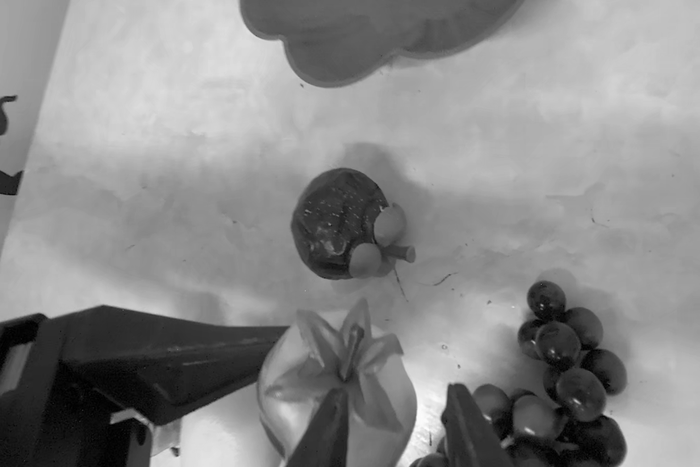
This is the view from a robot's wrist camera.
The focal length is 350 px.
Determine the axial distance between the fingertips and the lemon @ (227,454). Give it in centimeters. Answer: 5.2 cm
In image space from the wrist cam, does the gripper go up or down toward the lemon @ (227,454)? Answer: Down
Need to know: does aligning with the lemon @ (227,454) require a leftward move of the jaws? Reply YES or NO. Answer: YES
